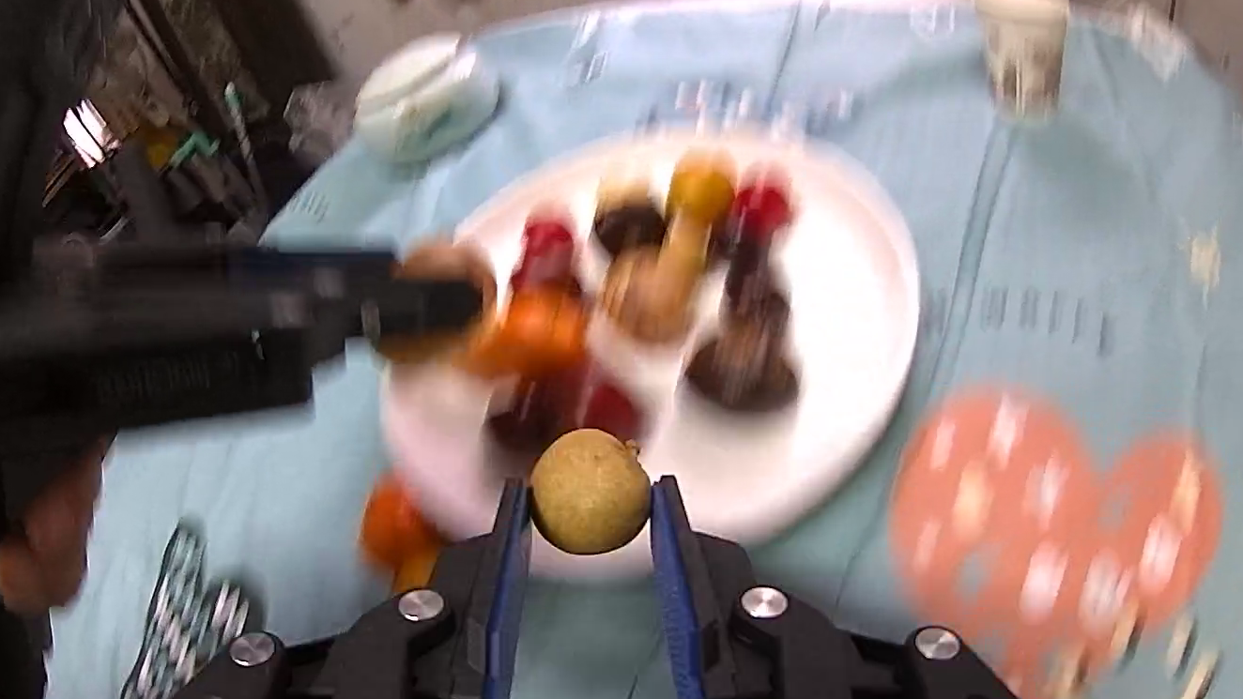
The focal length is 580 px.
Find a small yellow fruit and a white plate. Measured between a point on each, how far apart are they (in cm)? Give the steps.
Small yellow fruit: pixel (589, 483), depth: about 11.5 cm
White plate: pixel (750, 475), depth: about 20.8 cm
Difference across the image: about 6.3 cm
Depth difference = 20.8 - 11.5 = 9.3 cm
Distance = sqrt(difference across the image^2 + depth difference^2) = sqrt(6.3^2 + 9.3^2) = 11.2 cm
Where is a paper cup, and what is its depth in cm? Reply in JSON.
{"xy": [1021, 13], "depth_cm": 23.0}
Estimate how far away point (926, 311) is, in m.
0.233
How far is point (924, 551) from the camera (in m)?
0.172
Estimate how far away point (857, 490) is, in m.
0.195
